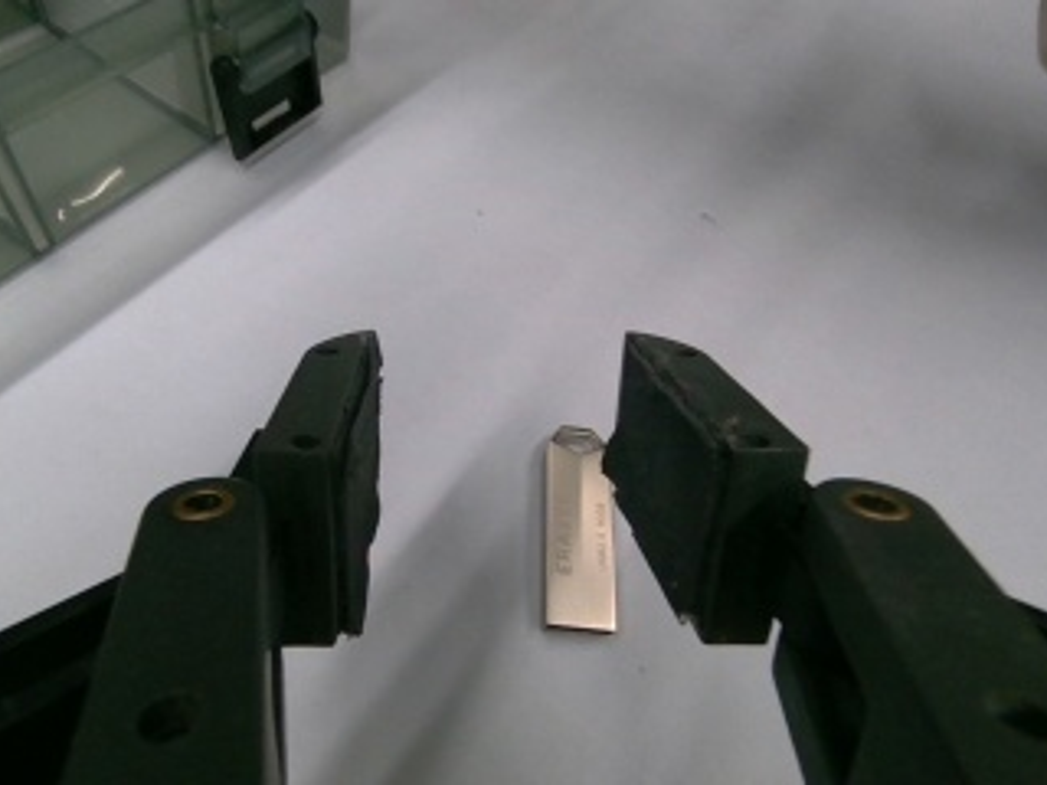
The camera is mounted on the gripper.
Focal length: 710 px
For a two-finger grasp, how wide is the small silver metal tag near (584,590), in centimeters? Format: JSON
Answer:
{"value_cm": 1.2}
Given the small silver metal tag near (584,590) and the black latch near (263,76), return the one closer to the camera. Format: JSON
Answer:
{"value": "small silver metal tag"}
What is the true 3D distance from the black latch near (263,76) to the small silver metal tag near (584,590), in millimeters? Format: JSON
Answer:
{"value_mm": 124}
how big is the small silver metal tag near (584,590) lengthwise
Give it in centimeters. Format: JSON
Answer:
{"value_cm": 3.7}
